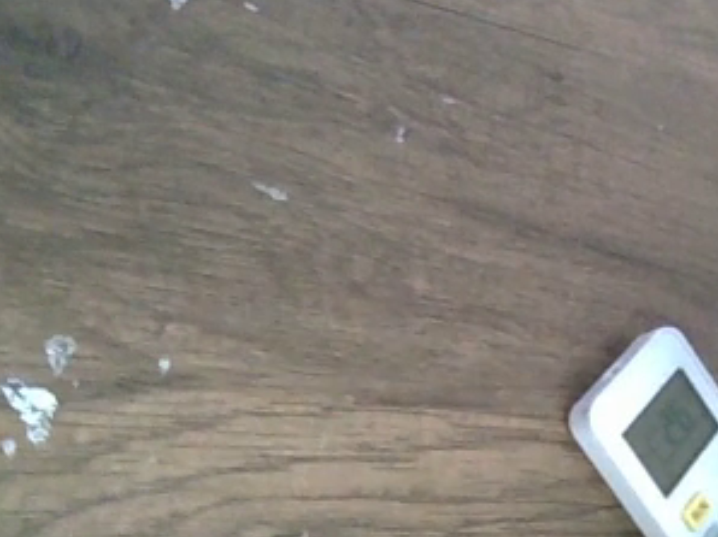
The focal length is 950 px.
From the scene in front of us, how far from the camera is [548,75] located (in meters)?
0.338

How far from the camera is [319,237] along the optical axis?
0.280 m

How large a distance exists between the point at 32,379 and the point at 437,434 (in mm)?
111

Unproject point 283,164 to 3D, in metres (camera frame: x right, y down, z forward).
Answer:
(-0.021, -0.030, 0.281)

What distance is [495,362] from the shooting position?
0.966 ft

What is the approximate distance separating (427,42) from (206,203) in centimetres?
9.9

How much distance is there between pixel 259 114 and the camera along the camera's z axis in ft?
0.928

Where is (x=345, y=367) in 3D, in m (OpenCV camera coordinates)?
(-0.003, 0.028, 0.272)

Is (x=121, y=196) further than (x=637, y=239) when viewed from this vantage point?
No

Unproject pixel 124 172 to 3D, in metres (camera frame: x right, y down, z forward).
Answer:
(-0.060, -0.025, 0.261)

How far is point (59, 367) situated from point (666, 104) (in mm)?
244

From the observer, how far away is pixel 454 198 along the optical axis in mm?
305

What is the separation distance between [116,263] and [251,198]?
42 millimetres

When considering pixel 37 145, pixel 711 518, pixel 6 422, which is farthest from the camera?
pixel 711 518

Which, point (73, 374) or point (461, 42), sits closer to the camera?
point (73, 374)

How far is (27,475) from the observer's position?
0.754ft

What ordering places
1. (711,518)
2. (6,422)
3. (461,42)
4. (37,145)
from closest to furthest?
(6,422) < (37,145) < (711,518) < (461,42)

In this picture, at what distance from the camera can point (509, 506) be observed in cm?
28.2

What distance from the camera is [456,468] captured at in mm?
278

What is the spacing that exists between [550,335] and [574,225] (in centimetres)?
4.3

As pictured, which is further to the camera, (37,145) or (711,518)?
(711,518)

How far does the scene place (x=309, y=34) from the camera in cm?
29.8

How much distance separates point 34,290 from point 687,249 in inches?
8.95
